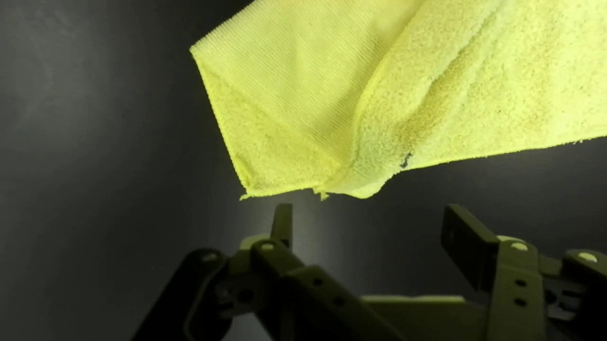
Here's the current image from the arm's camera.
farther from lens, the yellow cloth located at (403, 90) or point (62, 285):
Point (62, 285).
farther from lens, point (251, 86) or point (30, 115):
Point (30, 115).
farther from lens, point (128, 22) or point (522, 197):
Point (522, 197).
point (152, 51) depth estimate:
20.7 centimeters.
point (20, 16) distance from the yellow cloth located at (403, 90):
21.7 centimeters.
